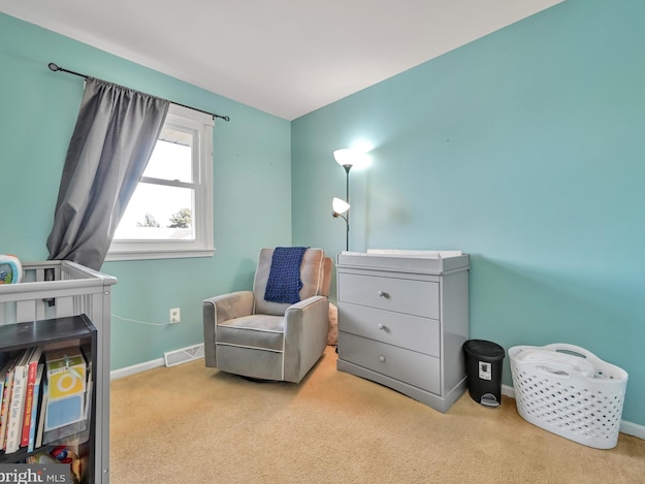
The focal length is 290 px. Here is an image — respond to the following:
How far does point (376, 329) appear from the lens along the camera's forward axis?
6.44 feet

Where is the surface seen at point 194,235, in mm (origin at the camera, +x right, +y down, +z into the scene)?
(-1124, -54, 2505)

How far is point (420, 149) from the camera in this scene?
2226mm

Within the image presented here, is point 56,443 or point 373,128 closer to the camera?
point 56,443

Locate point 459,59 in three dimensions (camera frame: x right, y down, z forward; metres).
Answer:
(0.96, -1.28, 2.03)

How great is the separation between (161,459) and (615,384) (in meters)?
2.10

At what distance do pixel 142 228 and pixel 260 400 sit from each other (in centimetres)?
157

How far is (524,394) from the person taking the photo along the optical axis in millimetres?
1570

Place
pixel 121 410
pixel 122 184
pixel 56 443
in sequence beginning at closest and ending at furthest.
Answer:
pixel 56 443, pixel 121 410, pixel 122 184

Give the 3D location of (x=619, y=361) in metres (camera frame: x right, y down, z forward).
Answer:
(1.53, 0.62, 1.49)

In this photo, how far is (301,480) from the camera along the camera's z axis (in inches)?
46.5

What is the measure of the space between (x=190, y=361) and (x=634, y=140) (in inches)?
126

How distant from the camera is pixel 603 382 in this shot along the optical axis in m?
1.33

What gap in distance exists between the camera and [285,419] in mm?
1582

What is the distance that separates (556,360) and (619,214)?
820 mm

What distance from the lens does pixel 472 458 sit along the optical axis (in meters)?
1.30

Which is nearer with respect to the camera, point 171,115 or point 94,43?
point 94,43

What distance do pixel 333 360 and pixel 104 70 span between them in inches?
108

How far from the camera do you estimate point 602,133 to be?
1533mm

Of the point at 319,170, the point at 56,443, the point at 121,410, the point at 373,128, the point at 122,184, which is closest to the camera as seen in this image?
the point at 56,443

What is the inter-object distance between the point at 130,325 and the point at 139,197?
97 centimetres

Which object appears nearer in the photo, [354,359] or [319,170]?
[354,359]

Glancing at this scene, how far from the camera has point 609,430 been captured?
4.43ft
